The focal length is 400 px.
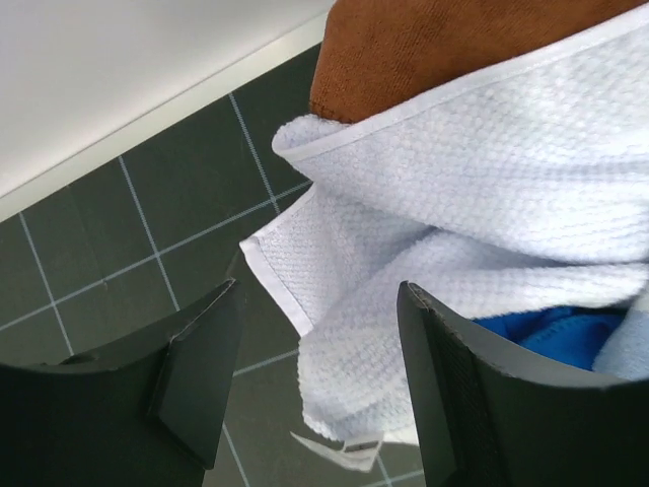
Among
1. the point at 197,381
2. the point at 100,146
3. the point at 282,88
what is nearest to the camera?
the point at 197,381

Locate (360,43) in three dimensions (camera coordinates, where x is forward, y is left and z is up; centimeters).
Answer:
(16.9, -1.5, 8.5)

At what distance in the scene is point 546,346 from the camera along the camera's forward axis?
0.636 ft

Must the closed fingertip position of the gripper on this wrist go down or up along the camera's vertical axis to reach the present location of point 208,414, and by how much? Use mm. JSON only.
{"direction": "down", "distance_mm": 28}

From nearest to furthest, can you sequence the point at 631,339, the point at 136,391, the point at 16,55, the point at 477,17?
the point at 136,391 < the point at 477,17 < the point at 631,339 < the point at 16,55

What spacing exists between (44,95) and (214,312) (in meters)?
0.227

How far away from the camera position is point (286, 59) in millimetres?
282

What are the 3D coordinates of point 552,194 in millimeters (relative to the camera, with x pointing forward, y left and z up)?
(169, -97, 21)

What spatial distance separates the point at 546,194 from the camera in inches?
6.66

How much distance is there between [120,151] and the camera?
313 millimetres

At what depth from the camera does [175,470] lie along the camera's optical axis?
86 mm

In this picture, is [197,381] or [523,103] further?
[523,103]

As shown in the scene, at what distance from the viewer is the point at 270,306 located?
291mm

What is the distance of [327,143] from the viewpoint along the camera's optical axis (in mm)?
183

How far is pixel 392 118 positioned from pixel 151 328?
127mm

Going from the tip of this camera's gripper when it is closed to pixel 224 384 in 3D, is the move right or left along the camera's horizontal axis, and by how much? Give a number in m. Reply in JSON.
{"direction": "left", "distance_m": 0.028}

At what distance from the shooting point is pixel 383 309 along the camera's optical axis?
0.178m

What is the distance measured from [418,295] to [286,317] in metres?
0.175

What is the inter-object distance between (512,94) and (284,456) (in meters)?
0.277

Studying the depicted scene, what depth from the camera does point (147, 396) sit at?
6.9 cm

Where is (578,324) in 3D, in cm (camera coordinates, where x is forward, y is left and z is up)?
(19.2, -12.3, -4.0)

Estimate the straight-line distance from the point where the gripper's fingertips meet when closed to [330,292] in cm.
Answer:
11.0

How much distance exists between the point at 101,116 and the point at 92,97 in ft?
0.082

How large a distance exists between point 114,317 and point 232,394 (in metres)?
0.116

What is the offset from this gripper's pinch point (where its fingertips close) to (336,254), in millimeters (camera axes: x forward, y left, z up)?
(49, -8, 12)

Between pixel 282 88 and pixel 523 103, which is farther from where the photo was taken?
pixel 282 88

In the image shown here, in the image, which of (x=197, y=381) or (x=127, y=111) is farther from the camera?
(x=127, y=111)
